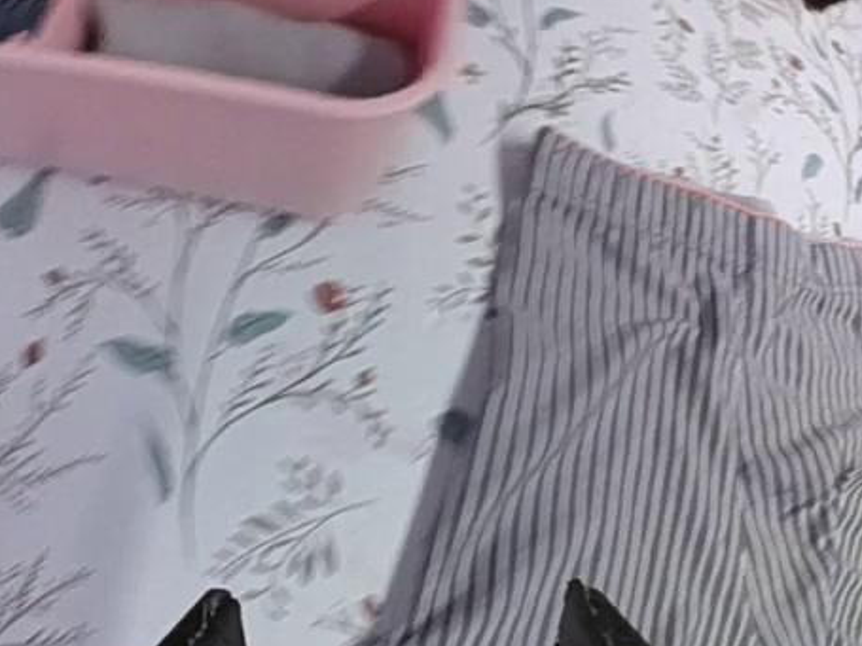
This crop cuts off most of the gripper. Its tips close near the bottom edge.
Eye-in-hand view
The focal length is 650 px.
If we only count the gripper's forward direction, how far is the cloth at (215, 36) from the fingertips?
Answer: 12.8 centimetres
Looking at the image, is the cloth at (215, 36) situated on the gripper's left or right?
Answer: Left
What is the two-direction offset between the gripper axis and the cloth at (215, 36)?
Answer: 5.6 centimetres to the left, 8.0 centimetres up
